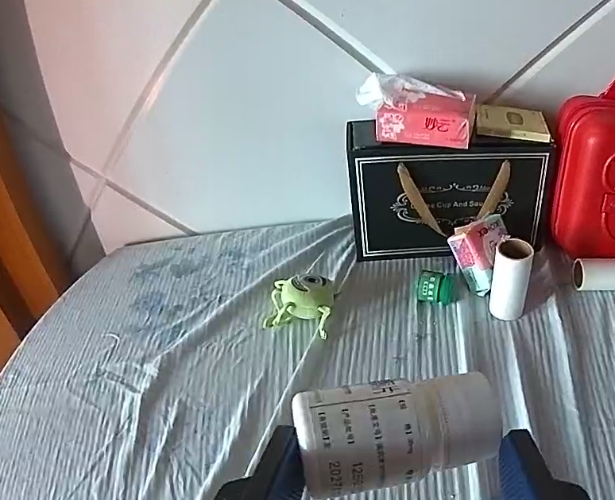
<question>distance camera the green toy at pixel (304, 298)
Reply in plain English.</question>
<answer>Maybe 60.6 cm.</answer>
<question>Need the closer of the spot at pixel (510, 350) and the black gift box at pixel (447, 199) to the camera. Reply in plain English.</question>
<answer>The spot at pixel (510, 350), by the look of it.</answer>
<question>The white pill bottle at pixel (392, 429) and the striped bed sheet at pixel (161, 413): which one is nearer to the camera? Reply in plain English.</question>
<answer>The white pill bottle, by the look of it.</answer>
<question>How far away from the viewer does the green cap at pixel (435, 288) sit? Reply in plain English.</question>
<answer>The camera is 60.7 cm from the green cap at pixel (435, 288).</answer>
